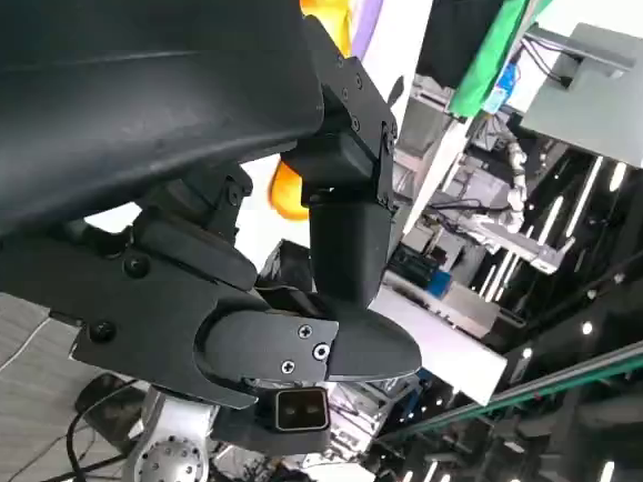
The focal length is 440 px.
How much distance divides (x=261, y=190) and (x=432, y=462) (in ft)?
18.768

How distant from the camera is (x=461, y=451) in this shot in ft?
16.842

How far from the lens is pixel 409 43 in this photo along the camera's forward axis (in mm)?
643

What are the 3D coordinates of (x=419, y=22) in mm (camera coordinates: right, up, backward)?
(143, 321, -639)

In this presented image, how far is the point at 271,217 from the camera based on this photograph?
500 millimetres

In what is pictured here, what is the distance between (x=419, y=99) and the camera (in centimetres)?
107.3

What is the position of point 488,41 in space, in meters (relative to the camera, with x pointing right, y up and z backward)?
(0.334, 0.402, -0.870)

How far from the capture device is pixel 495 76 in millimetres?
947

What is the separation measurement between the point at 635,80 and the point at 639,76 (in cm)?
2.0

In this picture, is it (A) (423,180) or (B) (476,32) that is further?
(A) (423,180)

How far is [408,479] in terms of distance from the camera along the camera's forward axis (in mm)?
5235

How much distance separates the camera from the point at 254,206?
1.458 ft

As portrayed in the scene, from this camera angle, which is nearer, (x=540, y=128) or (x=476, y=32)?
(x=476, y=32)

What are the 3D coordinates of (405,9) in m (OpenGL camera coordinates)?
(0.110, 0.302, -0.566)

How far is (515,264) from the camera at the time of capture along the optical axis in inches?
206.25

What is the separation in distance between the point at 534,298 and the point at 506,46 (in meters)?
4.759

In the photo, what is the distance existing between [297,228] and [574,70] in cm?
122.4

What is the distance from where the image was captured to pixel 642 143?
122.0 cm

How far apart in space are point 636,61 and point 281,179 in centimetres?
142.9

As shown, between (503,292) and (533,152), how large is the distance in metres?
3.273
